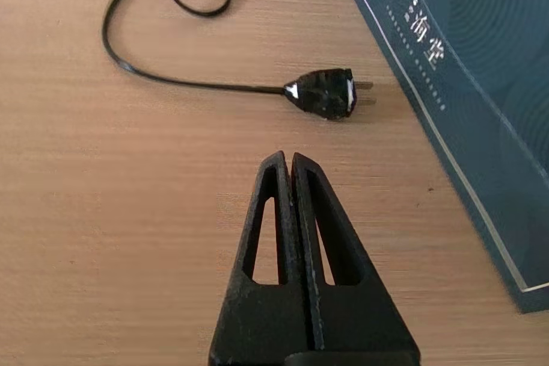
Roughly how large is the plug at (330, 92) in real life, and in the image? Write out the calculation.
Physical span ≈ 3.6 cm
Opposite edges: (303, 75), (354, 107)
Apparent span = sqrt((354 - 303)^2 + (107 - 75)^2) = 60 px
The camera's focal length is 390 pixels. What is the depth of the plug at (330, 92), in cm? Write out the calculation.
Distance from the camera = focal length * physical span / apparent span = 390 * 3.6 / 60 = 23.4 cm
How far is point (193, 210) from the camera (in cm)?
21.4
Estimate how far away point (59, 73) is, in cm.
24.4
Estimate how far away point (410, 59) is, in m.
0.245
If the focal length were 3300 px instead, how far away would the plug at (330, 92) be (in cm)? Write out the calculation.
Distance from the camera = focal length * physical span / apparent span = 3300 * 3.6 / 60 = 198.0 cm
